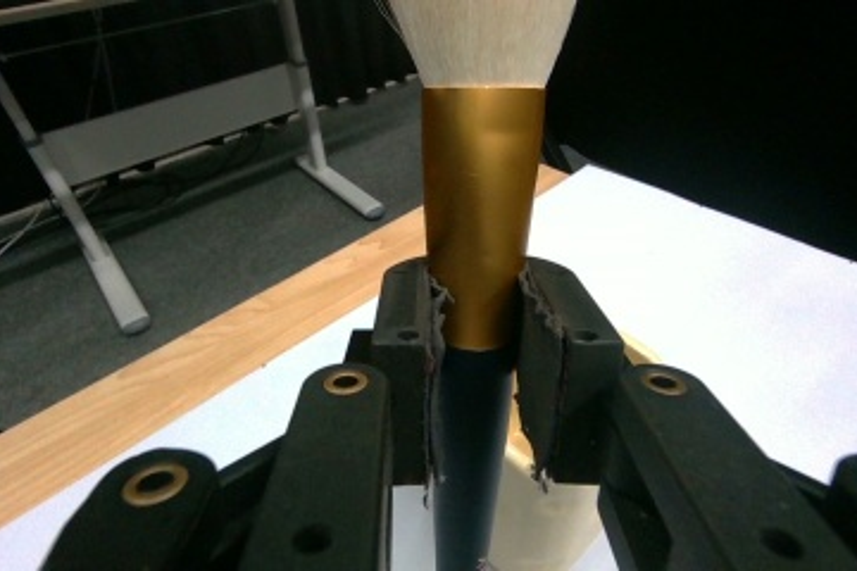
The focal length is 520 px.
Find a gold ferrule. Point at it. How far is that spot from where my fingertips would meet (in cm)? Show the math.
Where the fingertips would meet: at (470, 320), depth ≈ 11.4 cm
Gold ferrule: at (479, 120), depth ≈ 7.7 cm
Forward = object depth - fingertip depth = 7.7 - 11.4 = -3.7 cm
Right of the fingertips ≈ -0.2 cm
Down from the fingertips ≈ -3.2 cm
Straight-line distance = √(forward² + right² + down²) = √((-3.7)² + (-0.2)² + (-3.2)²) = 4.9 cm
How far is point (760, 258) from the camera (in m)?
0.43
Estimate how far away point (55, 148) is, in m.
1.36
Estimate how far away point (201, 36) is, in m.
1.78
